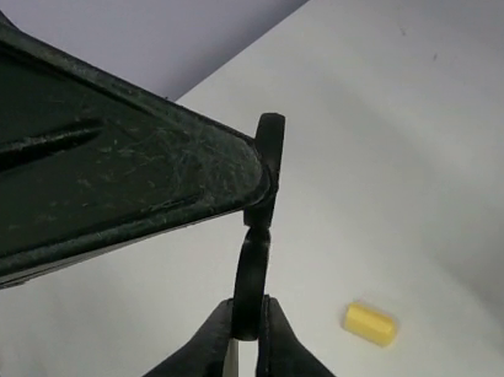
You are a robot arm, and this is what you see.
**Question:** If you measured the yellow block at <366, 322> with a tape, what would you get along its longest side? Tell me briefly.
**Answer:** Looks like 0.044 m.

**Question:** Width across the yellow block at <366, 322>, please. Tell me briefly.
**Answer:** Around 0.025 m across.

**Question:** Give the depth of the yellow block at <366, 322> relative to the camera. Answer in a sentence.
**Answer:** The yellow block at <366, 322> sits about 0.390 m away.

